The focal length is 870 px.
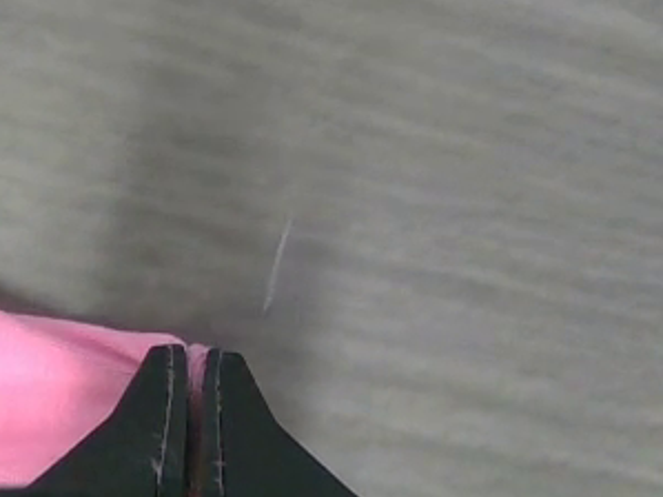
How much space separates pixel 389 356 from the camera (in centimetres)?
16.2

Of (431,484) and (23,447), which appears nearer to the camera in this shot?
(23,447)

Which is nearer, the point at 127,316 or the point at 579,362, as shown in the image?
the point at 127,316

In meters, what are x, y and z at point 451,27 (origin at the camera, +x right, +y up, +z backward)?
(0.020, 0.039, -0.157)

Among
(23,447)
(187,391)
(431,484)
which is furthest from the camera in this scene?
(431,484)

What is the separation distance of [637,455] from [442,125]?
0.248 ft

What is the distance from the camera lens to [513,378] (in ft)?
0.552

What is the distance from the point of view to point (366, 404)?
0.163 m

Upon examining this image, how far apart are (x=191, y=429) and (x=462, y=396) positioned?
66 millimetres

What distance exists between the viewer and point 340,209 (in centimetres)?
15.7

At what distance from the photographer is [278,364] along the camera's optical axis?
0.518 ft

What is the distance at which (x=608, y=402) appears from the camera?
0.173 m

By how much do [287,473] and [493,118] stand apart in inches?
3.56

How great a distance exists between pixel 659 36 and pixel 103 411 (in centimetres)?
12.0

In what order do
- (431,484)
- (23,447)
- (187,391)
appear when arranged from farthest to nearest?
(431,484) > (23,447) > (187,391)

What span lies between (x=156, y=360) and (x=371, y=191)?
0.050 metres

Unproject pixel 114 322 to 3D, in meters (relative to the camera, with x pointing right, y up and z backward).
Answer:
(-0.039, -0.013, -0.150)

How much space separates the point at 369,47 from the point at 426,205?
0.030 m

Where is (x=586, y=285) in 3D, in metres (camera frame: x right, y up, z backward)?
(0.047, -0.007, -0.169)

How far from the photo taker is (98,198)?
14.7cm

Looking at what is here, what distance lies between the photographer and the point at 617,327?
0.172m

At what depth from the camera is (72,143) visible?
0.145 metres

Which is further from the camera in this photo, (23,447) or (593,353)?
(593,353)
